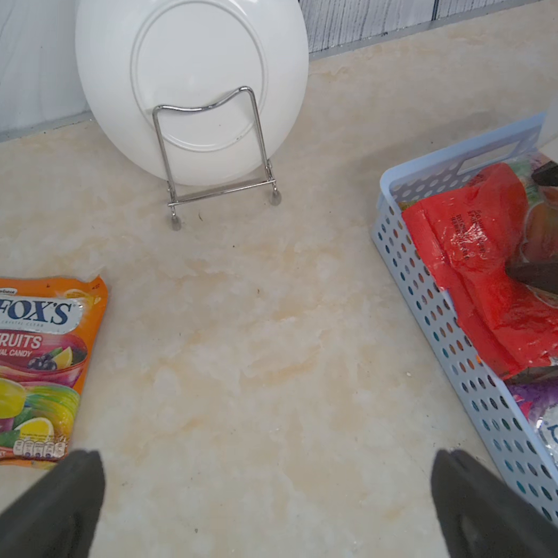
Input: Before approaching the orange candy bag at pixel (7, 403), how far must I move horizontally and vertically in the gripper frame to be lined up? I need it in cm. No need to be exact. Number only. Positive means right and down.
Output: [-21, +15]
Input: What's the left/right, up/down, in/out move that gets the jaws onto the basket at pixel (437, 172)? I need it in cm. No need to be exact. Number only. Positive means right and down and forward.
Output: [+17, +0, +26]
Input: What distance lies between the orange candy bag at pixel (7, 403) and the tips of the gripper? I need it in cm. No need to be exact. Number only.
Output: 30
